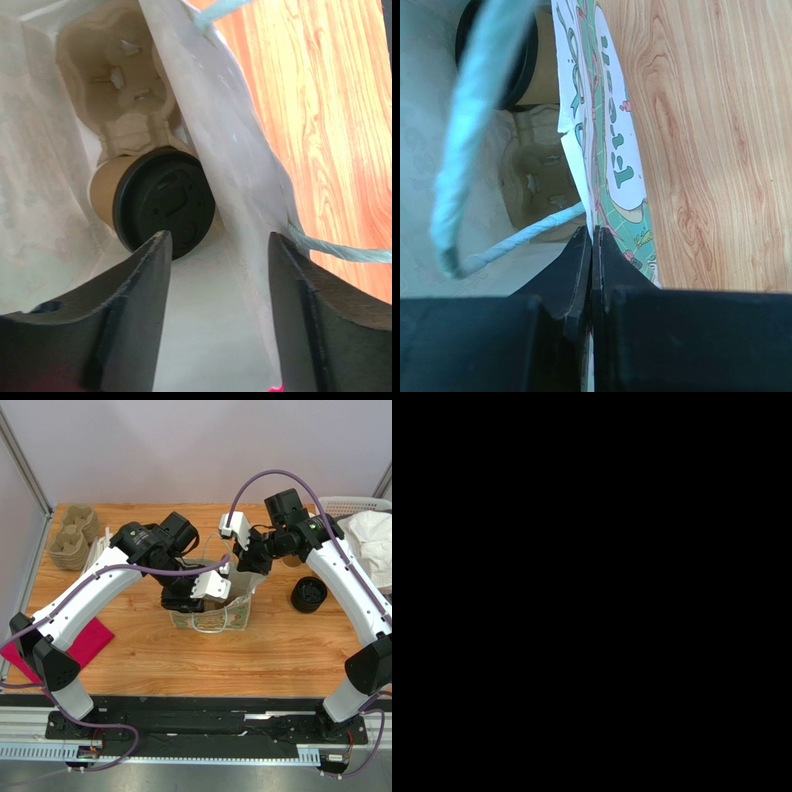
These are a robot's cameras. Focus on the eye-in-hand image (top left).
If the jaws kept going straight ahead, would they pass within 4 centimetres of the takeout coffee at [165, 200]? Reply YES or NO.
NO.
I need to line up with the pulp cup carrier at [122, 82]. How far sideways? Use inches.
Left by 3.8 inches.
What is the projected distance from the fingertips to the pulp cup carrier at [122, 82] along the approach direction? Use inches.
About 8.6 inches.
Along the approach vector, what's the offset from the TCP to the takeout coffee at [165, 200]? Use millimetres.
About 80 millimetres.
